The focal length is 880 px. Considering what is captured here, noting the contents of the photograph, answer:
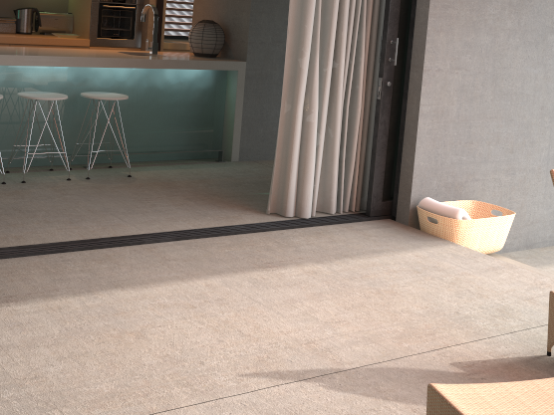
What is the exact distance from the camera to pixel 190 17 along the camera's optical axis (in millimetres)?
10428

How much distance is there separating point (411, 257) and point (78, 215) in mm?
2106

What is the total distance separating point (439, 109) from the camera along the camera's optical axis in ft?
20.2

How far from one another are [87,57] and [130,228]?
196cm

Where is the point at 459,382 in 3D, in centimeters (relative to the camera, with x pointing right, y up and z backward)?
(74, -70, -377)

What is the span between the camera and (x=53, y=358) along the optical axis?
3.62 metres

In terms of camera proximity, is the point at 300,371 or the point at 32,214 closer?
the point at 300,371

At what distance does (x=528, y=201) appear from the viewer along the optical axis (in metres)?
6.96

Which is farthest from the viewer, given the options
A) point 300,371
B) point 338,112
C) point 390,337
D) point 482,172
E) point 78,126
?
point 78,126

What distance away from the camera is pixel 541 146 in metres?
6.91

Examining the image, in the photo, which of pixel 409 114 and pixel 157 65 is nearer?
pixel 409 114

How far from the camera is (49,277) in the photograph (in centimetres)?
454

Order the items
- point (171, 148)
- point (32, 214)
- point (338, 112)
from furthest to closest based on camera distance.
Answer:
point (171, 148) → point (338, 112) → point (32, 214)

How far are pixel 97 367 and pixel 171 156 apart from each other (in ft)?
13.9

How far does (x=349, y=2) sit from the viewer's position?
5.90 metres

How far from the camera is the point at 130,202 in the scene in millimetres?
6111

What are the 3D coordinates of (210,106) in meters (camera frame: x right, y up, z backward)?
(-0.59, 0.89, -7.79)

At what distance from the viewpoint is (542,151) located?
693cm

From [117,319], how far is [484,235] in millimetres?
2923

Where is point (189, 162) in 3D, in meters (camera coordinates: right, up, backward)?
(-0.76, 0.39, -7.66)

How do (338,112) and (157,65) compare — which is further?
(157,65)

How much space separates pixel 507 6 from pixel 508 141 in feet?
3.35

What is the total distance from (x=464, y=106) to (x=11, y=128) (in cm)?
344
